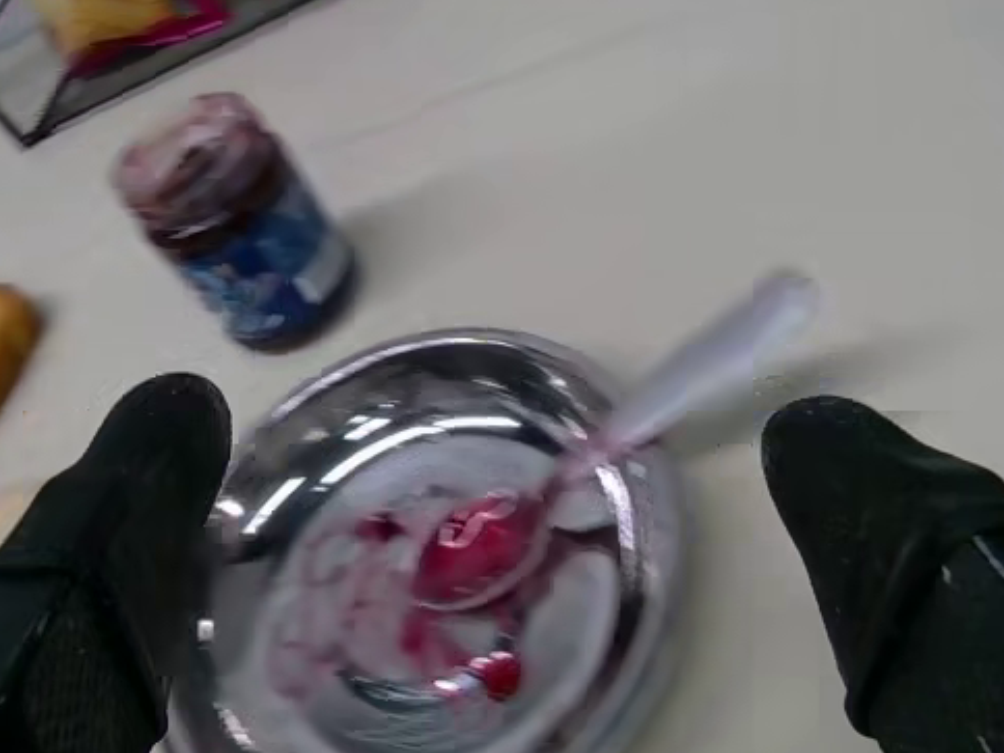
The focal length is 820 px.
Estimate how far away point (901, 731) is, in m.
0.076
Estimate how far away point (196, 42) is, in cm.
54.1
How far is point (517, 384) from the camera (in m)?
0.226
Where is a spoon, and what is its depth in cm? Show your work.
Location: (488, 544)
Endpoints: (420, 604), (800, 273)
Size in pixels = sqrt((800 - 420)^2 + (604 - 273)^2) = 504 px
Physical size ≈ 13.6 cm
Distance from the camera = focal length * physical size / size in pixels = 820 * 13.6 / 504 = 22.1 cm
